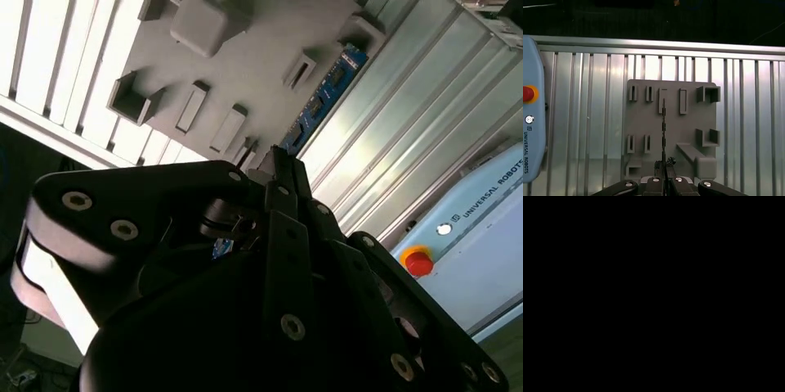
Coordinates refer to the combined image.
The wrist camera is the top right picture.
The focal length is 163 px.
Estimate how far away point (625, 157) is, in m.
0.360
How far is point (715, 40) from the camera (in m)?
1.193
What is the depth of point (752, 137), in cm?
38.4
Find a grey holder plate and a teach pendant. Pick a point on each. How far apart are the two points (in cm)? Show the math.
Grey holder plate: pixel (645, 118), depth: about 36.5 cm
Teach pendant: pixel (531, 61), depth: about 32.0 cm
Gap across the image: about 25.7 cm
Depth gap = 36.5 - 32.0 = 4.5 cm
Straight-line distance = sqrt(gap across the image^2 + depth gap^2) = sqrt(25.7^2 + 4.5^2) = 26.1 cm
